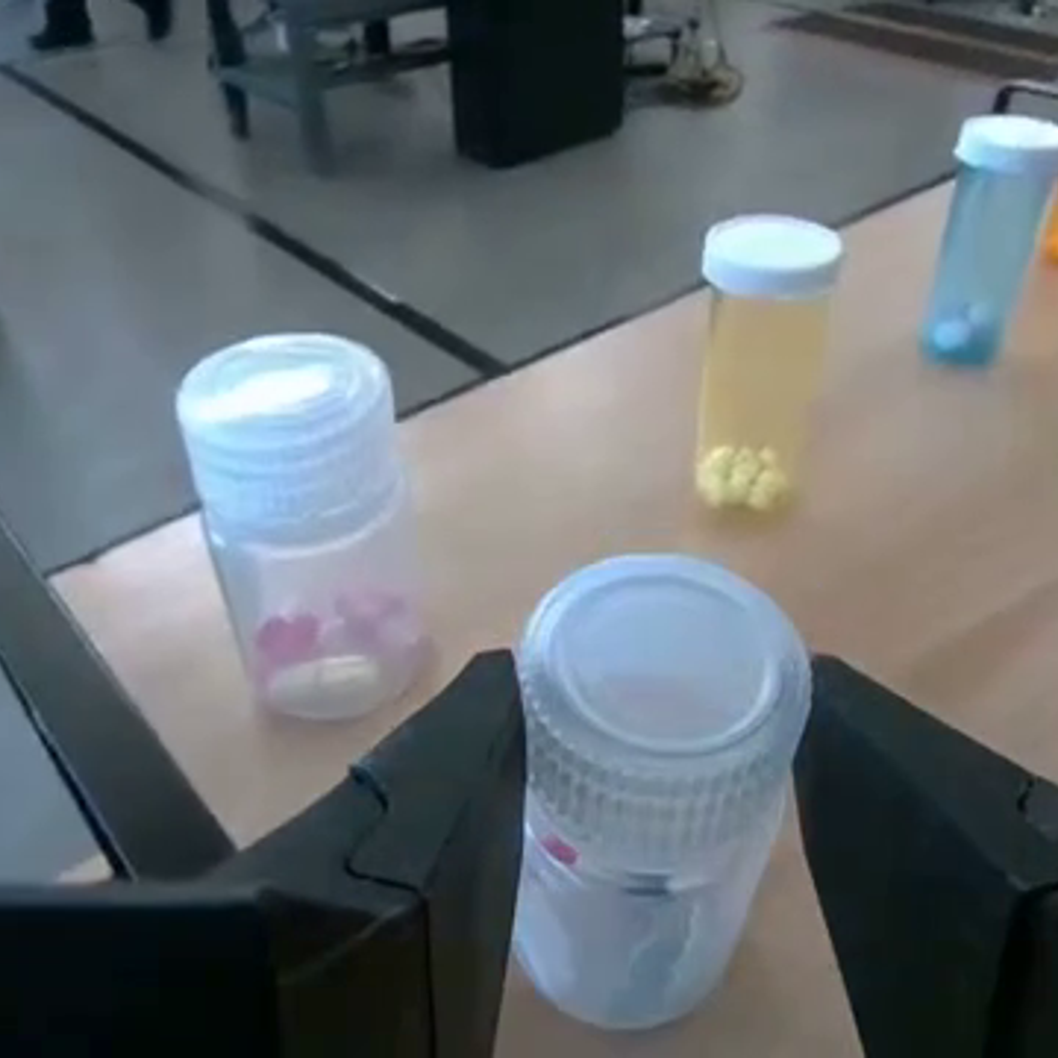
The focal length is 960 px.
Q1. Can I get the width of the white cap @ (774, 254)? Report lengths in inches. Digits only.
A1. 1.0

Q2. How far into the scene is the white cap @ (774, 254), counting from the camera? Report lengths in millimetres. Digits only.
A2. 181

